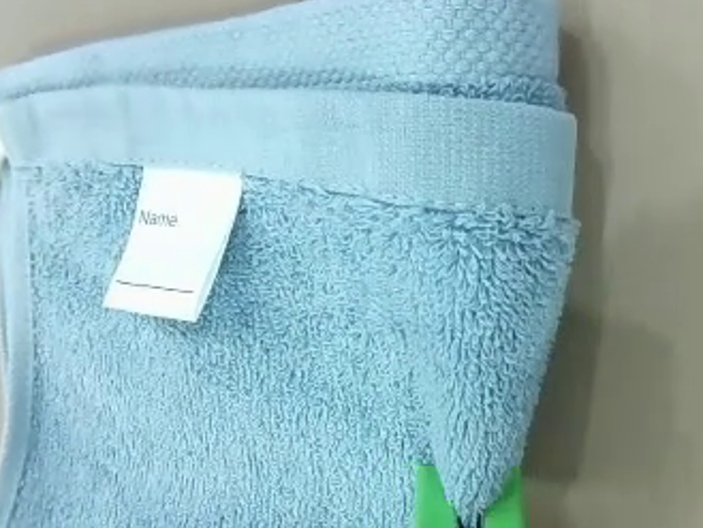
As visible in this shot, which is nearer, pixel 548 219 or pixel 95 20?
pixel 548 219

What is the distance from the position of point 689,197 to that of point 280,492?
10.3 cm

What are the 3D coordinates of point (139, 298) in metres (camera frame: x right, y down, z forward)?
(-0.046, 0.007, 0.164)

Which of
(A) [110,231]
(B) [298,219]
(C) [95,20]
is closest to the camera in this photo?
(B) [298,219]

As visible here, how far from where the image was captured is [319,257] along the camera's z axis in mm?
146

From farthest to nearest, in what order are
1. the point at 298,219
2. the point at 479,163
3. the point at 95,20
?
1. the point at 95,20
2. the point at 298,219
3. the point at 479,163

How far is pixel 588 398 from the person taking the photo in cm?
15.2

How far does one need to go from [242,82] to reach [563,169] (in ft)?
0.21

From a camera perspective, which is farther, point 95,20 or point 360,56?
point 95,20

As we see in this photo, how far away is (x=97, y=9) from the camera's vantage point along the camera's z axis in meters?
0.20

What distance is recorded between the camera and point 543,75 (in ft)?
0.42

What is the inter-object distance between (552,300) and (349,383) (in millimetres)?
43

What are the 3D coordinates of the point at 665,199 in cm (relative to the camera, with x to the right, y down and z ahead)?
(5.9, -1.3, 13.9)

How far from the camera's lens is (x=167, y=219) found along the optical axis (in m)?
0.16

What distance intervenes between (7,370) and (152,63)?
90mm

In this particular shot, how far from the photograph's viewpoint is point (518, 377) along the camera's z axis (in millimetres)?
128

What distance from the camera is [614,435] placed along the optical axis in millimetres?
150

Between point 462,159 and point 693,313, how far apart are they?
0.182ft

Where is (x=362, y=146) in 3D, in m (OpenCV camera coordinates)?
(0.002, -0.021, 0.136)

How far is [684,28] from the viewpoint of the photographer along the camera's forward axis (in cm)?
13.2

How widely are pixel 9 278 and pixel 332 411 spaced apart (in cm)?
9.7

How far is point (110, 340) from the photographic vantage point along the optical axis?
176 millimetres
